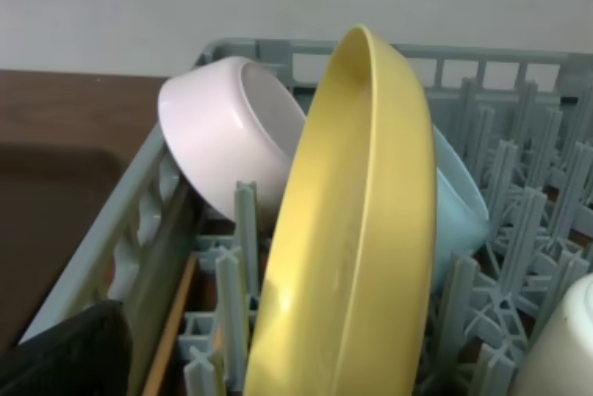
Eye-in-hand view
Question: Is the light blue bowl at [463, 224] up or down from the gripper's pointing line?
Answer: down

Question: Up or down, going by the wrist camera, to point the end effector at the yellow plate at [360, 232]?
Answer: up

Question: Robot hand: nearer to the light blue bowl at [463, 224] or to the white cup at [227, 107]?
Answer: light blue bowl

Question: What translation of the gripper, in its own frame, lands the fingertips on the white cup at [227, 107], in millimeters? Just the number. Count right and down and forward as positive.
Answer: -85, 25, 209

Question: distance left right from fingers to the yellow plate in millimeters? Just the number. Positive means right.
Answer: -2

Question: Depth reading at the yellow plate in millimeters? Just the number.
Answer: 103

